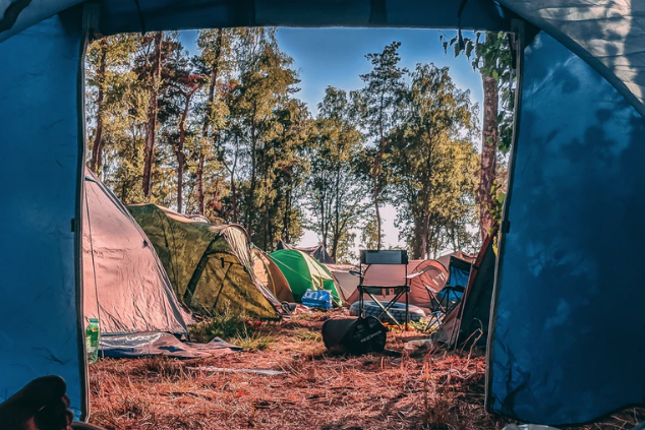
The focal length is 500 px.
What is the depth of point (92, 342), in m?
4.121
